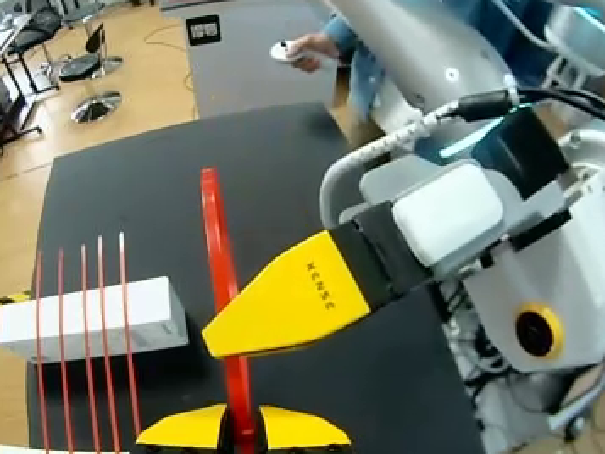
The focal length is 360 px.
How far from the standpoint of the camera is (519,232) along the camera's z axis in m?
0.126

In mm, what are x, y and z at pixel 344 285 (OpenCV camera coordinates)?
(12, 16, 97)

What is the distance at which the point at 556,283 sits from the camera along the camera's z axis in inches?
4.49

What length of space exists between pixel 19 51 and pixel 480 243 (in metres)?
3.179

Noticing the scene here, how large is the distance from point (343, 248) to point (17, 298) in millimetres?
1783

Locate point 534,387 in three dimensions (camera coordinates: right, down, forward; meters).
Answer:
(0.776, 0.486, 0.900)

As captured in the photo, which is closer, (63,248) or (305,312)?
(305,312)

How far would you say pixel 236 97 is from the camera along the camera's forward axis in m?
1.837

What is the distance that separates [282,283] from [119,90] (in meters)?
2.753

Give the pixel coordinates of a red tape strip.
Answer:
(210, 232)

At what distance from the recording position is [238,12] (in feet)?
4.808

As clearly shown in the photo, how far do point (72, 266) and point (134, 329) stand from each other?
0.853 feet

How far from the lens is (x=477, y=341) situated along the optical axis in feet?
3.841

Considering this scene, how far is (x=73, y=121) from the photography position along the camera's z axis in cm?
206.4

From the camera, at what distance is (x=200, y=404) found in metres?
0.446

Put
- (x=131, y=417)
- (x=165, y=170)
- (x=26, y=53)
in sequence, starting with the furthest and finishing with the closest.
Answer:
(x=26, y=53) > (x=165, y=170) > (x=131, y=417)

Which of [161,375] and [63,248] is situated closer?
[161,375]

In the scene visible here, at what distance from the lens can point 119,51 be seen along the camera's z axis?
268.1 centimetres
